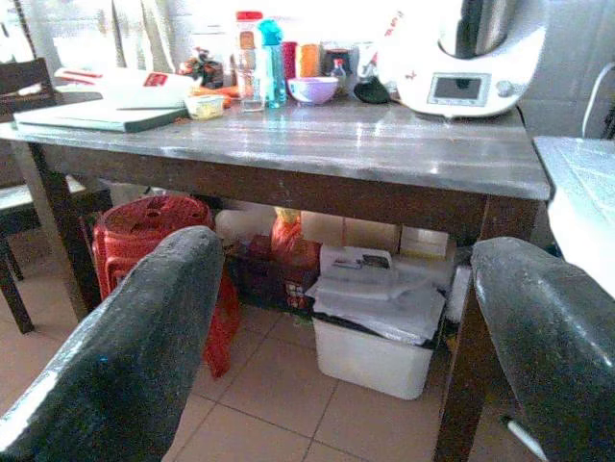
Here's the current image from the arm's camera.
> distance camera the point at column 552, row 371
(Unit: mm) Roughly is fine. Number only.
70
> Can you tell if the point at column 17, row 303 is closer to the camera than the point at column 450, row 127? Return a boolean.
false
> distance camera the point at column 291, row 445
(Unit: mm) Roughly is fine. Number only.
913
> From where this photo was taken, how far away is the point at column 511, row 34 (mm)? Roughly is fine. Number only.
769
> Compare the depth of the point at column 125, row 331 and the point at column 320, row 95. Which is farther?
point at column 320, row 95
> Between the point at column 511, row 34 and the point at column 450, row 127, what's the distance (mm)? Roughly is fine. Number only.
248
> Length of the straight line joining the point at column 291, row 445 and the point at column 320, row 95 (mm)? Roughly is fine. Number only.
849
